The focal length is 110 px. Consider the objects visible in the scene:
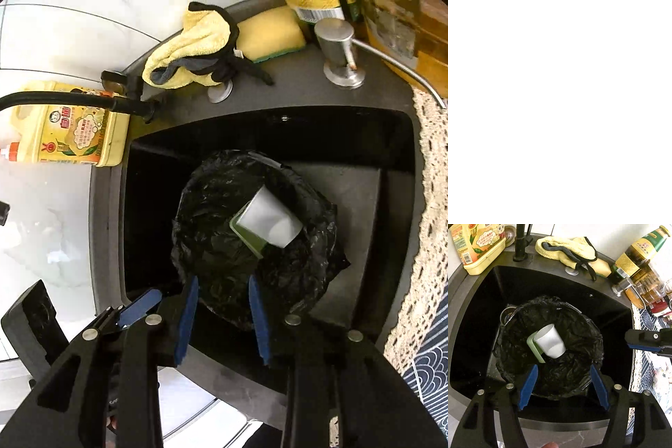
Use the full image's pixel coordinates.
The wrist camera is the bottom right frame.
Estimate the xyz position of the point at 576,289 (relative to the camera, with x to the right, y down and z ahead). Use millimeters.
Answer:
(41, -118, 250)

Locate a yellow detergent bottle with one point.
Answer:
[478, 246]

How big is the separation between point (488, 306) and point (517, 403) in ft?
0.911

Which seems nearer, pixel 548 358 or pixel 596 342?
pixel 596 342

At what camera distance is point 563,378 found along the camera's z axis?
0.277 metres

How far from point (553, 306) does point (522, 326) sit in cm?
10.2

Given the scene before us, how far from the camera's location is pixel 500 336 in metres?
0.209

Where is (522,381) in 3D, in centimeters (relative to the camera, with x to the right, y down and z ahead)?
(-3.4, 4.0, 8.3)

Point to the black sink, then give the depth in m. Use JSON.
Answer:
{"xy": [478, 327], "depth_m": 0.215}

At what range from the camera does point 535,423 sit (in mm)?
137

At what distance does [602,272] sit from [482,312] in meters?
0.342

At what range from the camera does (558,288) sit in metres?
0.256

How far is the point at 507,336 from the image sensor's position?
0.757ft

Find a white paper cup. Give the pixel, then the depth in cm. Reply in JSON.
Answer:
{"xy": [550, 340], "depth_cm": 29.9}

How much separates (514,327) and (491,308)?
0.105 metres

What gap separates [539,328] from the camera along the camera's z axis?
12.97 inches

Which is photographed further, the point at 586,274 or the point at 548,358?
the point at 548,358

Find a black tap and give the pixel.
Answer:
(520, 241)

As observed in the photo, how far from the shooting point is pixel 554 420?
153 millimetres

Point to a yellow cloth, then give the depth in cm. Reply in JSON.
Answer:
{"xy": [564, 251], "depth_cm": 20.6}

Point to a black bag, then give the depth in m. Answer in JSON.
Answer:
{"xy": [578, 334], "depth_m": 0.300}

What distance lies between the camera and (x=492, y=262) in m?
0.191
